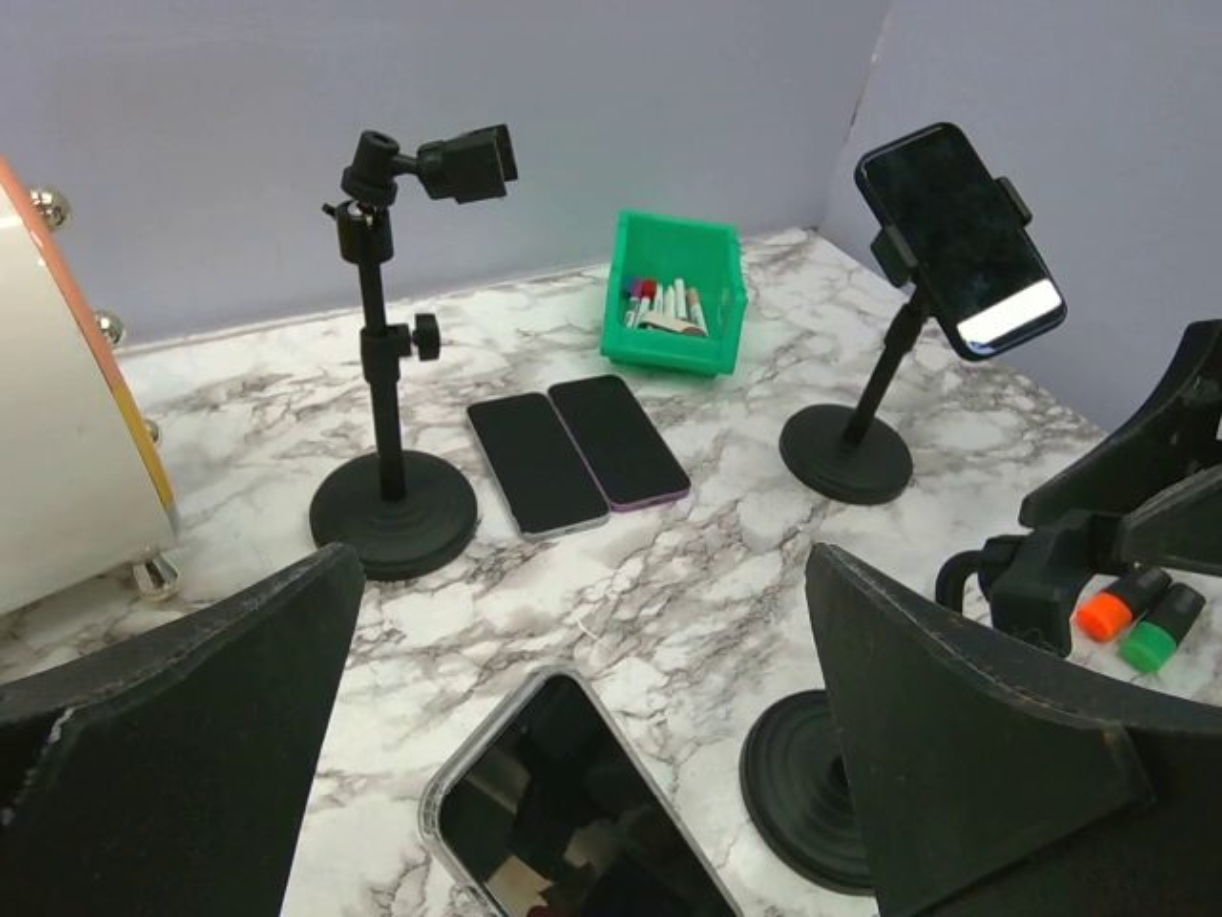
**Sharing only one half of the picture, left or right, which half would mostly show the phone stand located at (x=396, y=505)?**
left

**Compared with panning right, does panning the camera left carry less or more chance of the phone stand located at (x=396, y=505) blocking the middle of the view?**
more

